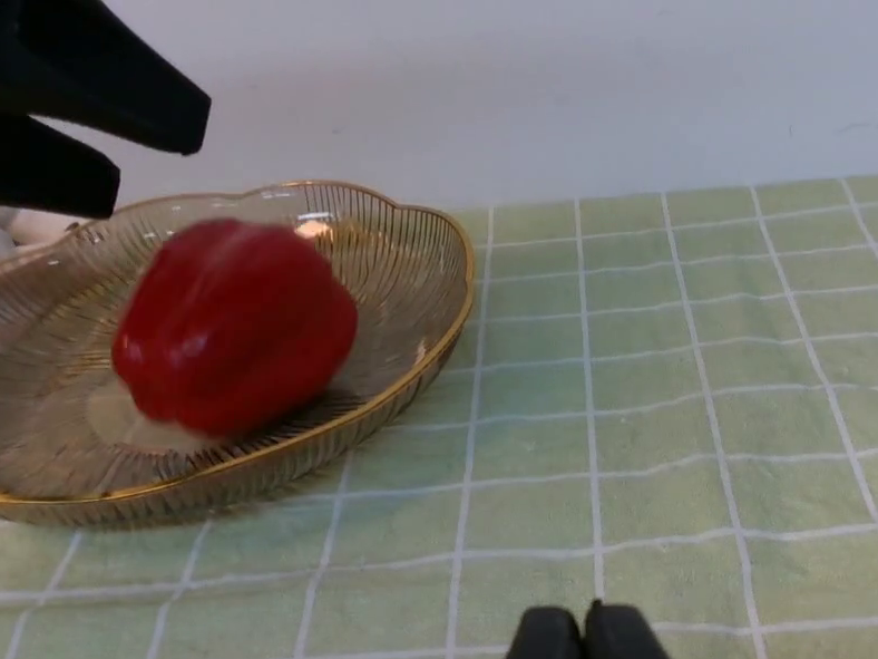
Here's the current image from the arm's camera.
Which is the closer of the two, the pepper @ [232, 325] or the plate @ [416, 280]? The nearer one is the pepper.
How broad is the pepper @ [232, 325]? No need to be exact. About 9 centimeters, judging by the image.
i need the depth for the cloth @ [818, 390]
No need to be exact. I'd say 41 centimeters.
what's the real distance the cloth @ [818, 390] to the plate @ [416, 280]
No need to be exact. Around 19 centimeters, point to point.
